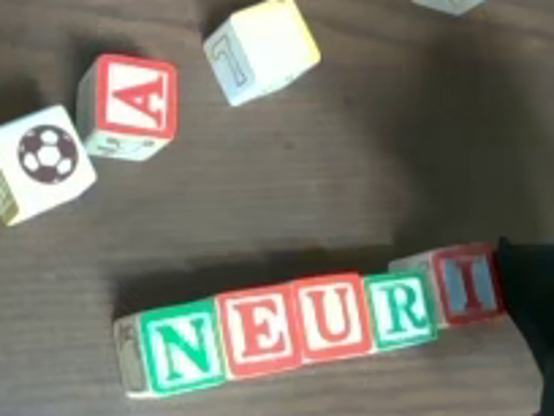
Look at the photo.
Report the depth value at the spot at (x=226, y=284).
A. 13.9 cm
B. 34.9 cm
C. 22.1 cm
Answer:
B.
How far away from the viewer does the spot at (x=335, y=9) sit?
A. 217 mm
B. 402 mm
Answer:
B.
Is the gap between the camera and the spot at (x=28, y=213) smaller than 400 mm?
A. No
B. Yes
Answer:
B.
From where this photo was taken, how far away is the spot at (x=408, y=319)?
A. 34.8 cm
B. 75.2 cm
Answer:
A.
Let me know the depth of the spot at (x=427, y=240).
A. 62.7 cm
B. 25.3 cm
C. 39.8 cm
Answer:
C.
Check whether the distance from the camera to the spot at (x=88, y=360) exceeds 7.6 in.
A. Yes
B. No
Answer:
A.
